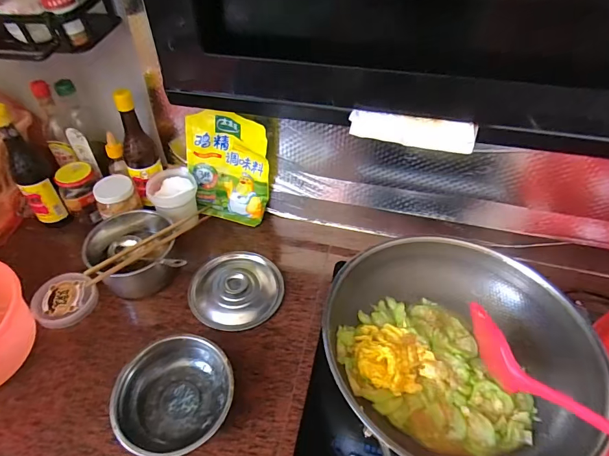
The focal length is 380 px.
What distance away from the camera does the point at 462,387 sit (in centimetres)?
50.5

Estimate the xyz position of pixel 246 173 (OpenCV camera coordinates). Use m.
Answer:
(-0.116, -0.107, 0.745)

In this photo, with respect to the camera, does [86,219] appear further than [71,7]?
Yes

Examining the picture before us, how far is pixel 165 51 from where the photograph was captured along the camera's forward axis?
0.573 m

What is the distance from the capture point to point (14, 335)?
0.533m

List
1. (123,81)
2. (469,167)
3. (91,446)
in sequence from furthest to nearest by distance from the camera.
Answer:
(123,81) > (469,167) > (91,446)

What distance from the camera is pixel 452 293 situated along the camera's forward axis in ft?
2.024

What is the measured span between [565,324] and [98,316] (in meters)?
0.707

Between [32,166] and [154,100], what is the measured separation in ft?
0.882

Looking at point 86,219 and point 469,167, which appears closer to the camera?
point 469,167

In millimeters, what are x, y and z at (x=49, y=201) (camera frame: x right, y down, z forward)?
(-504, -53, 719)

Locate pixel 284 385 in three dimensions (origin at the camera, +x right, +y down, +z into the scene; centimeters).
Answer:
(-3.1, 23.5, 57.0)

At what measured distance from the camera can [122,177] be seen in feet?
2.414

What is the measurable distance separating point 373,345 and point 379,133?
301 mm

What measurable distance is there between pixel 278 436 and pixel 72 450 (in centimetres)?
28.0

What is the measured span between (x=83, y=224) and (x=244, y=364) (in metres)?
0.457

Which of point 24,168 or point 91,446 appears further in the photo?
point 24,168

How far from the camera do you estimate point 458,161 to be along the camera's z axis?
0.670 metres

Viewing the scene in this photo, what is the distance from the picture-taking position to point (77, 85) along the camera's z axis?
0.732 m

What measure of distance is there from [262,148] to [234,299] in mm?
274

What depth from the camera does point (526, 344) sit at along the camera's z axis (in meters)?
0.551

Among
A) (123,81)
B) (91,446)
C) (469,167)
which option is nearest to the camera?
(91,446)

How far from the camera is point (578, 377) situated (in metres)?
0.490
